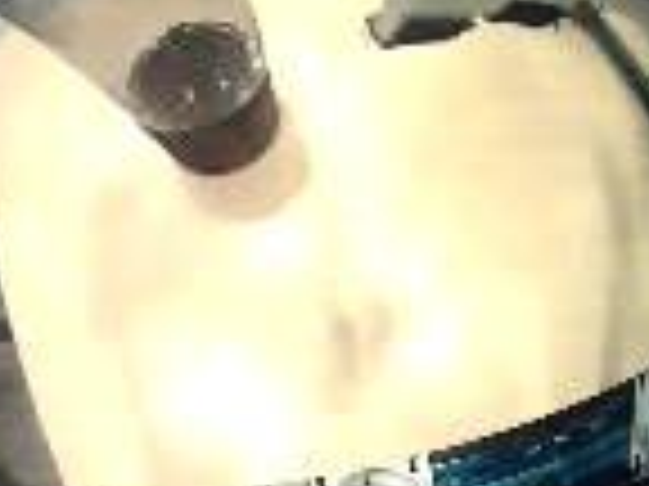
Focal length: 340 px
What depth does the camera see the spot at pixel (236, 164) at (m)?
About 0.326 m.
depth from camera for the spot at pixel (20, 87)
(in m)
Roughly 0.366 m.
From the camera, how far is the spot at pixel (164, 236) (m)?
The spot at pixel (164, 236) sits about 0.328 m away.
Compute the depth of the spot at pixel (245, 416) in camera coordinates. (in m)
Its depth is about 0.297 m.
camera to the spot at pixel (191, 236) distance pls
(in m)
Around 0.329 m.
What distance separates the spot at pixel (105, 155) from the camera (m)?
Its depth is about 0.345 m.
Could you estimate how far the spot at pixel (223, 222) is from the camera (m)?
0.332 m, roughly.
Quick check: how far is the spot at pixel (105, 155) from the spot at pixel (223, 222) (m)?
Just about 0.169 m.
